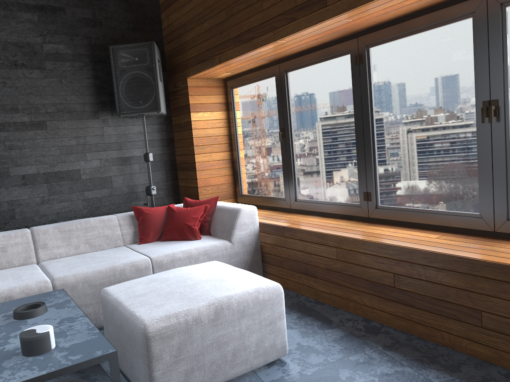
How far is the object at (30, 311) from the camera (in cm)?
227.9
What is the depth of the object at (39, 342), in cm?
183.0
